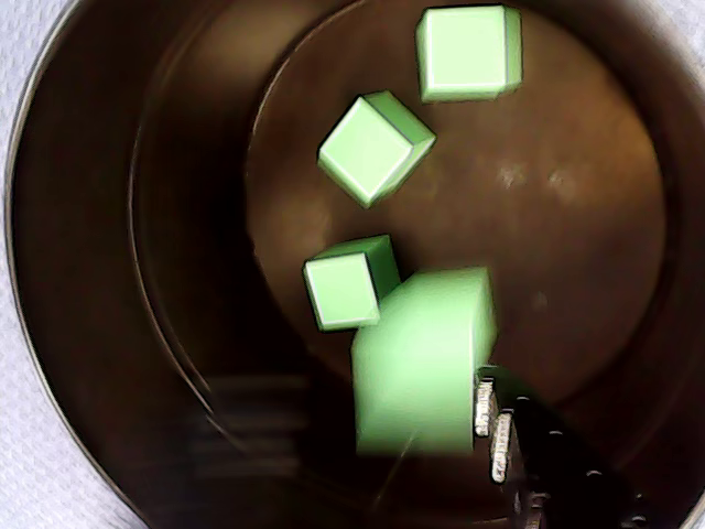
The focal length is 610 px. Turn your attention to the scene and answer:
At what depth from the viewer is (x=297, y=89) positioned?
195 mm

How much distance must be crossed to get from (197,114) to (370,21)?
63mm

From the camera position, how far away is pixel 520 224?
0.189m

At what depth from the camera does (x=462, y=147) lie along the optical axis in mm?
186

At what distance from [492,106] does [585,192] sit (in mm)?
39

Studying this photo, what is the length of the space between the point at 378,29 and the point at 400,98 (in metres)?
0.024

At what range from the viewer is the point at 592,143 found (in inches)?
6.86

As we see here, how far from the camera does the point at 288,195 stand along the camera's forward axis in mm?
208

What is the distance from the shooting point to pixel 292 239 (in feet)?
0.693

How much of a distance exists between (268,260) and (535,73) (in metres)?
0.113

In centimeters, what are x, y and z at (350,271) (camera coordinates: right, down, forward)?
(-1.3, 0.3, 17.3)

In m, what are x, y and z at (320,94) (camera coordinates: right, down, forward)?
(-0.025, -0.055, 0.194)

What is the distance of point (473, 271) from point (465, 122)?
0.048 m

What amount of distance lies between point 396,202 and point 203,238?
0.067 meters

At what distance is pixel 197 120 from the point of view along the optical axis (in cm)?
18.4

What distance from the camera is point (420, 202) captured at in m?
0.195

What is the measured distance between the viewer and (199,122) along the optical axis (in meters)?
0.185

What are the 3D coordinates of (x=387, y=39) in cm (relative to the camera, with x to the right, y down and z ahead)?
(-0.3, -7.1, 18.2)
